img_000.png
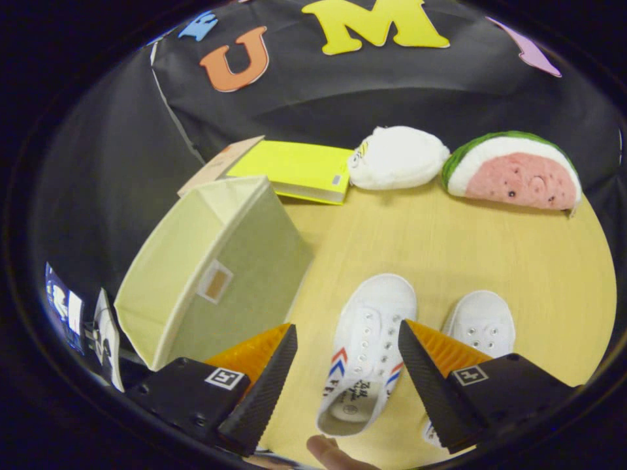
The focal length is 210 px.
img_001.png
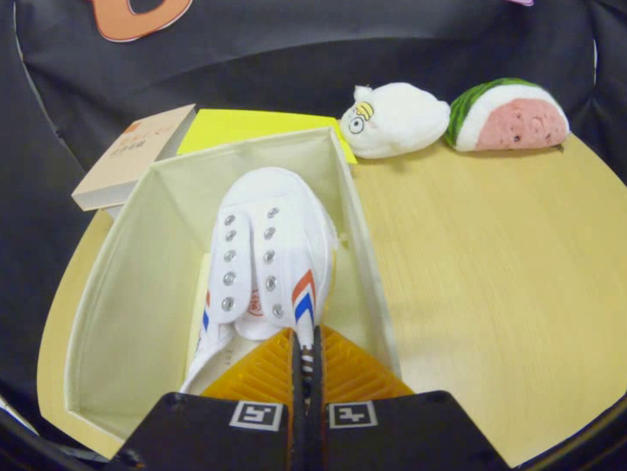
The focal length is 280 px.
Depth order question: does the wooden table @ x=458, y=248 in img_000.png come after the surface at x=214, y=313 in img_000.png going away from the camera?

Yes.

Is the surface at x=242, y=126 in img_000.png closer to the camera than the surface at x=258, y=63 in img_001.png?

No.

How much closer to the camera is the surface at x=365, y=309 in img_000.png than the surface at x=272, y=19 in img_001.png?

20.2 centimetres.

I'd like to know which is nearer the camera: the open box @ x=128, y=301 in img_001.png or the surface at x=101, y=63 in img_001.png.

The open box @ x=128, y=301 in img_001.png.

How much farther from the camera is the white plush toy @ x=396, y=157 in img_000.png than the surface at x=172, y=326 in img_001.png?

7.7 centimetres.

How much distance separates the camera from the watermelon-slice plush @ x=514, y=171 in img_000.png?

20.2 centimetres.

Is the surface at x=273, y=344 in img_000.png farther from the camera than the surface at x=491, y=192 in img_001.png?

No.

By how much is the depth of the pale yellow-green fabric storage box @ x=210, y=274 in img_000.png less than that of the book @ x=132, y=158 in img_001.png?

16.6 centimetres.

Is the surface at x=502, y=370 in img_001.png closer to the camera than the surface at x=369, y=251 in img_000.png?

Yes.

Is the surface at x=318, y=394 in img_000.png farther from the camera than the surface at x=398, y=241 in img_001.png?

No.

